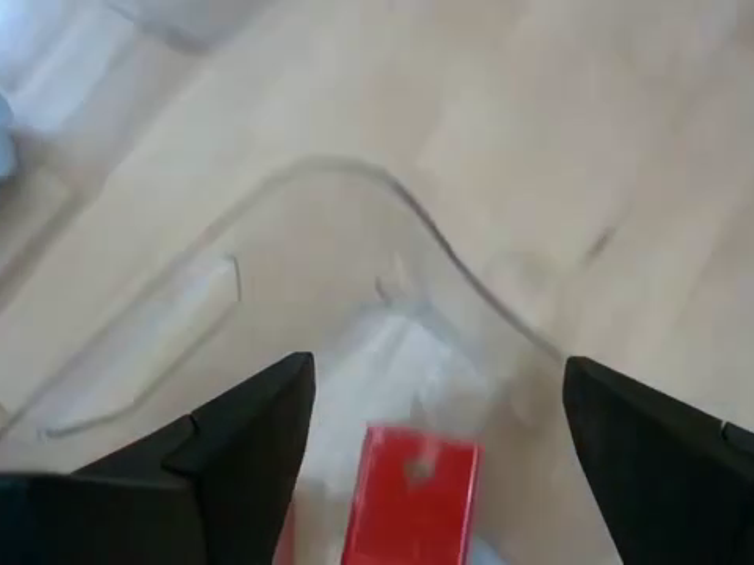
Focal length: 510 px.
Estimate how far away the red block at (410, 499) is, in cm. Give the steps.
Real span ≈ 4.3 cm
Opposite edges: (355, 493), (472, 507)
Apparent span = √((472 - 355)² + (507 - 493)²) = 118 px
Distance from the camera = focal length · real span / apparent span = 510 · 4.3 / 118 = 18.6 cm
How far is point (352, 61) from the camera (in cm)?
27.8
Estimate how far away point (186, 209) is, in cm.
27.0
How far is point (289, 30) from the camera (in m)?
0.289
